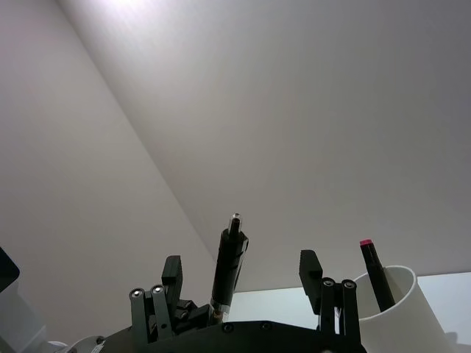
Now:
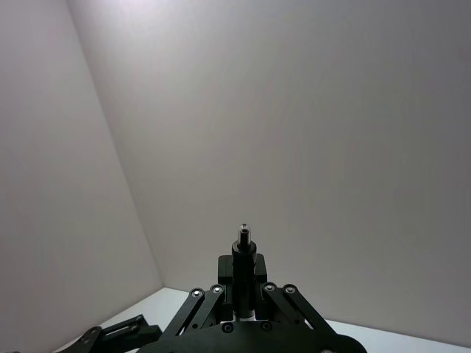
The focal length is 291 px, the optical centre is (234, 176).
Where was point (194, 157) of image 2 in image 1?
[230, 149]
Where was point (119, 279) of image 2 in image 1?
[189, 291]
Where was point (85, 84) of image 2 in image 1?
[116, 116]
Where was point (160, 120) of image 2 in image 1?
[189, 125]
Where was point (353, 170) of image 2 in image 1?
[397, 100]
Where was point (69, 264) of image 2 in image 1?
[140, 285]
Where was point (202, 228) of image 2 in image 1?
[256, 218]
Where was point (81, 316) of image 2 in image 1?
hidden
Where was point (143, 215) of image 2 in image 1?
[197, 225]
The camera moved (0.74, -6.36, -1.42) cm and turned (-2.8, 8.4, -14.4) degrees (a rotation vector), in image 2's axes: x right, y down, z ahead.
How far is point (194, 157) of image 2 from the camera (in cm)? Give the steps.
Match in image 1: (230, 149)
Lens distortion: small
Without the rotation = (230, 149) rotated by (2.8, -8.4, 14.4) degrees = (196, 129)
Disparity in y = 129 - 157 = -28 px
Pixels from centre = 129 - 176 = -47 px
Depth = (focal length * move down - pixels from centre * move ahead) / disparity = (291 * (-6.36) - (-47) * (-1.42)) / (-28) = (-1850.76 - 66.74) / (-28) = -1917.5 / (-28) = 68.5 cm
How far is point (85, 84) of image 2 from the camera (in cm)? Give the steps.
Match in image 1: (116, 116)
Lens distortion: small
Without the rotation = (116, 116) rotated by (2.8, -8.4, 14.4) degrees = (84, 61)
Disparity in y = 61 - 84 = -23 px
Pixels from centre = 61 - 176 = -115 px
Depth = (focal length * move down - pixels from centre * move ahead) / disparity = (291 * (-6.36) - (-115) * (-1.42)) / (-23) = (-1850.76 - 163.3) / (-23) = -2014.06 / (-23) = 87.6 cm
